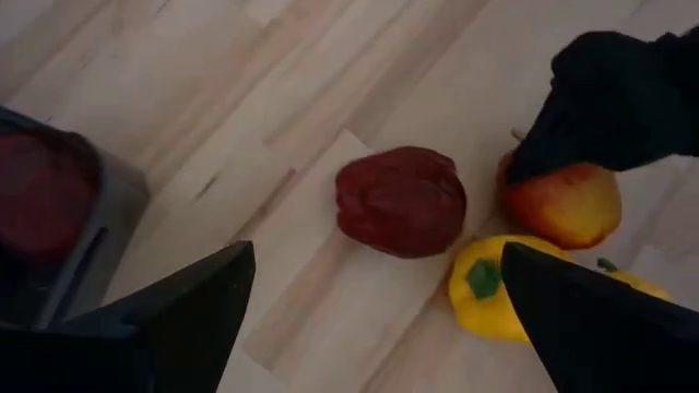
- How much space is there between your fingertips and the maroon pepper at <403, 202> (cm)? No need to be exact. Spell it out.
- Ten centimetres
- How far to go forward till I'm level with the dark tub at <66, 246> (cm)? No need to be exact. Spell it out.
- Seven centimetres
- In order to align with the dark tub at <66, 246>, should the arm translate left or right?
- Left
